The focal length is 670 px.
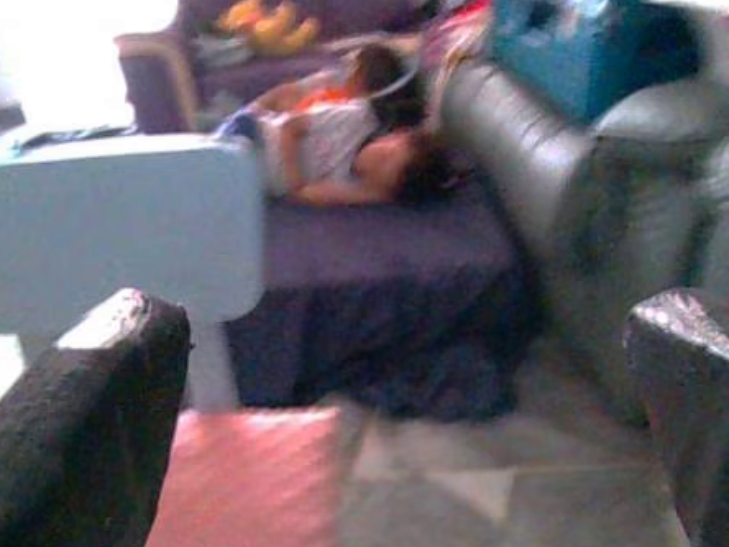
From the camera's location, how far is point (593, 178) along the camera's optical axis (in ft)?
3.008

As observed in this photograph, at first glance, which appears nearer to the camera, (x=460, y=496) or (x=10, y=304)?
(x=10, y=304)

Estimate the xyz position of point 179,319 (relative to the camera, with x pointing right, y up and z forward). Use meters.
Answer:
(-0.026, -0.006, 0.092)

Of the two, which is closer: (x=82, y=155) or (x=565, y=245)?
(x=82, y=155)

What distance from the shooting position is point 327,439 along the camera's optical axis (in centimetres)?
67.5

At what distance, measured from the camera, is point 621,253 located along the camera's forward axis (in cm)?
91.4

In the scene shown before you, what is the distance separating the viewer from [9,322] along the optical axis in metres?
0.685

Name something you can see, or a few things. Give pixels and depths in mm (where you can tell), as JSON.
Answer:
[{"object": "person", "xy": [337, 143], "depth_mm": 1364}, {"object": "pale blue rectangular table", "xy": [99, 232]}, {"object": "dark purple couch", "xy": [378, 271]}, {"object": "blue box", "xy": [577, 10], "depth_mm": 990}]

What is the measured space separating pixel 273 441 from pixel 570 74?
2.384 ft

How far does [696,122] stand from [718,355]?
2.633 ft

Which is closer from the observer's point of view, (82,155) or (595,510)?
(82,155)

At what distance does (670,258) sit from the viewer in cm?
82.7

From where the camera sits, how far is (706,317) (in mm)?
86

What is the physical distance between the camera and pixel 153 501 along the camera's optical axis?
9.0 centimetres

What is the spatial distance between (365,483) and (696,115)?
2.231ft

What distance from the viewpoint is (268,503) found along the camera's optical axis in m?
0.600

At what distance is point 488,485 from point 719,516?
96.6 centimetres

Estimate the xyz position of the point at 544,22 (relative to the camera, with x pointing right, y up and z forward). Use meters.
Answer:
(0.303, 0.424, 1.121)
